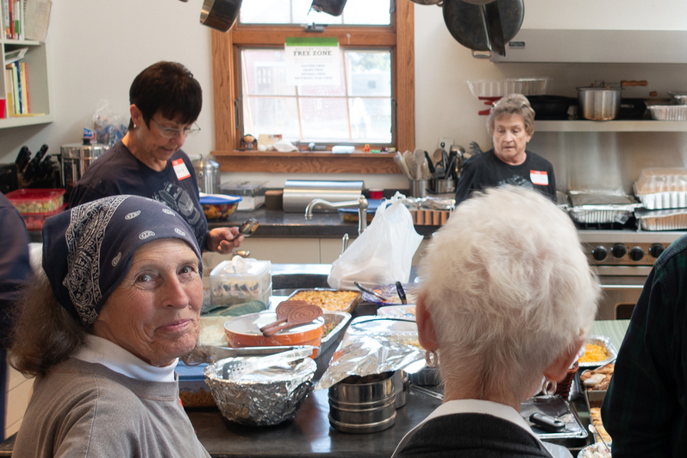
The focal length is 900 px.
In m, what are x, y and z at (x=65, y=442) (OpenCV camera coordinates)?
(-0.37, 0.30, 1.33)

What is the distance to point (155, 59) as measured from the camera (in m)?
5.34

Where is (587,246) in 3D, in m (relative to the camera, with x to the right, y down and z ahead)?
(1.21, 0.09, 4.33)

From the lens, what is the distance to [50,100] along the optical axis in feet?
17.9

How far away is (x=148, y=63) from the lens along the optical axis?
5359mm

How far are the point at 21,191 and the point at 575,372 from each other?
3.39 m

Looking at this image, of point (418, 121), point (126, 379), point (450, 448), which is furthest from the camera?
point (418, 121)

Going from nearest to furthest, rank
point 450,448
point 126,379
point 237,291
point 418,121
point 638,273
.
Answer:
point 450,448, point 126,379, point 237,291, point 638,273, point 418,121

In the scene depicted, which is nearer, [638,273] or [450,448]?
[450,448]

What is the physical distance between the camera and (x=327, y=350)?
2494 mm

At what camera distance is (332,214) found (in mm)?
4887

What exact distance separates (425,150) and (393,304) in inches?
92.4

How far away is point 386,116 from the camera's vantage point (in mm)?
5339

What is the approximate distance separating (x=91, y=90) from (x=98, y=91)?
0.04 meters

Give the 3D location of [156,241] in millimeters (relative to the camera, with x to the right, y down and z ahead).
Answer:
(-286, 21, 1497)

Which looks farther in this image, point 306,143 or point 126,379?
point 306,143

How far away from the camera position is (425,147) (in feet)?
17.1

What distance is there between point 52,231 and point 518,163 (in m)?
2.83

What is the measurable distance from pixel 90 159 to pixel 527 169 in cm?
242

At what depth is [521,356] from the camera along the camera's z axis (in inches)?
40.5

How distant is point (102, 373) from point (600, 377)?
52.8 inches

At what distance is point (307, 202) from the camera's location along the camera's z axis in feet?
16.4

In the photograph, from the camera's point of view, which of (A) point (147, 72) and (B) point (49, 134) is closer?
(A) point (147, 72)
